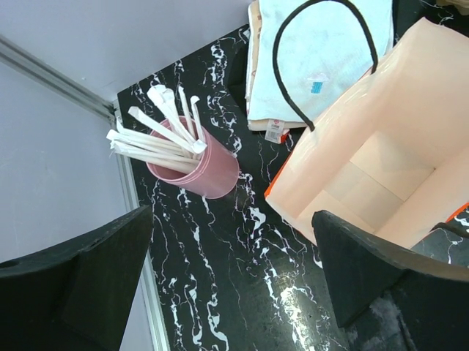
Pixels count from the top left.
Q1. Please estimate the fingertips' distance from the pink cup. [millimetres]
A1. About 328 millimetres straight-line.

